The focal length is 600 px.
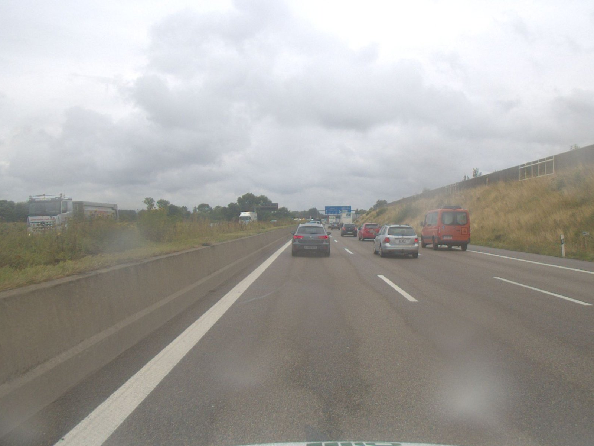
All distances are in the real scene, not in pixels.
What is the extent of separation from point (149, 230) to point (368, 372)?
11.6 meters

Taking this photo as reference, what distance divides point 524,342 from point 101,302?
533 cm

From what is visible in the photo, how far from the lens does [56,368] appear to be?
5197 mm

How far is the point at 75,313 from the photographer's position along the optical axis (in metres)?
5.82

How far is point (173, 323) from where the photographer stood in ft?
29.5

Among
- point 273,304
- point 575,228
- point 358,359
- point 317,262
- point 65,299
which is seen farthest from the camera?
point 575,228

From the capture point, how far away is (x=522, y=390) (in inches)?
221

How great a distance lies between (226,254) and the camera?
1637cm

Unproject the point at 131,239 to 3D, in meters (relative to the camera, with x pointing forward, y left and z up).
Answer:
(13.35, 3.62, -0.34)

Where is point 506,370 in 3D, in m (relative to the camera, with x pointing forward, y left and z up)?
(6.26, -2.21, -1.49)

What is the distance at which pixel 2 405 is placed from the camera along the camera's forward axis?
4269 millimetres

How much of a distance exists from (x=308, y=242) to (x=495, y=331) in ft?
54.7

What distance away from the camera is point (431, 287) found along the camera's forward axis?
1447 centimetres

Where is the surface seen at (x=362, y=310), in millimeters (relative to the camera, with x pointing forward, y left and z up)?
(10588, -1158, -1468)

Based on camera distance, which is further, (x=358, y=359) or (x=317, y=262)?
(x=317, y=262)

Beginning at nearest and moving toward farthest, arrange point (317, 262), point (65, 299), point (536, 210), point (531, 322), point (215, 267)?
point (65, 299), point (531, 322), point (215, 267), point (317, 262), point (536, 210)

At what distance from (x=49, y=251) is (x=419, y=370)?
6.18 metres

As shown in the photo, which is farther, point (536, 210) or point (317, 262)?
point (536, 210)

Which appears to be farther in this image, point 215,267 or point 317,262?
point 317,262

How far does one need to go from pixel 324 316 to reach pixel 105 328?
4.25m

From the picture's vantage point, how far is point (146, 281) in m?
8.41

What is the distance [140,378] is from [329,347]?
98.1 inches

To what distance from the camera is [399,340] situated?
7925mm
